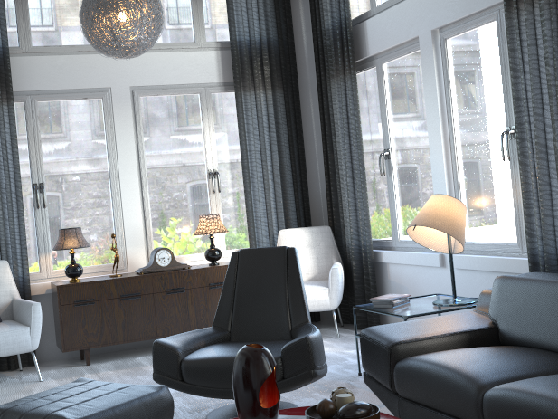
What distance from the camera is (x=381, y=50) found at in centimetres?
593

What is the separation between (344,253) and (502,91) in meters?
2.19

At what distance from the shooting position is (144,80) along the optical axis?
6414 millimetres

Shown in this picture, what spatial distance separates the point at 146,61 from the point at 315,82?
1495mm

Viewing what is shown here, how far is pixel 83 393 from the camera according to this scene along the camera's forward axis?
3.20 m

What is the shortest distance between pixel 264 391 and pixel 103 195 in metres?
3.90

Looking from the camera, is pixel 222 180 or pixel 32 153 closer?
pixel 32 153

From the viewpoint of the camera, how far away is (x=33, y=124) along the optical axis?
607 cm

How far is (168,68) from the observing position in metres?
6.49

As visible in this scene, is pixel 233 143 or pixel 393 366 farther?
pixel 233 143

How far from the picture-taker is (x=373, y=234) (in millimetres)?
6422

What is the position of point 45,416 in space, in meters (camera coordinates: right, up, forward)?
(-0.86, -0.76, 2.90)

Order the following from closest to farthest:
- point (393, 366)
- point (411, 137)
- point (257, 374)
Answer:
point (257, 374)
point (393, 366)
point (411, 137)

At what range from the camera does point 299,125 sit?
682 centimetres

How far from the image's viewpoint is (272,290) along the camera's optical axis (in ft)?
14.2

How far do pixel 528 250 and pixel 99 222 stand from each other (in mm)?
3314

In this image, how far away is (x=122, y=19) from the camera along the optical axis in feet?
15.1

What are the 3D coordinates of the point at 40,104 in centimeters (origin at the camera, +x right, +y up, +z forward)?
(-186, 82, 612)

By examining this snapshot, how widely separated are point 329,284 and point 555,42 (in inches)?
101

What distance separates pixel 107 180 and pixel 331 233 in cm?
185

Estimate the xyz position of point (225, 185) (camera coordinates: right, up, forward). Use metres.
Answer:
(-0.45, 0.20, 6.68)

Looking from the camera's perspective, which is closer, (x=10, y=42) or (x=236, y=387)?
(x=236, y=387)

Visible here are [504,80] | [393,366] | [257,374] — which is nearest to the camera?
[257,374]
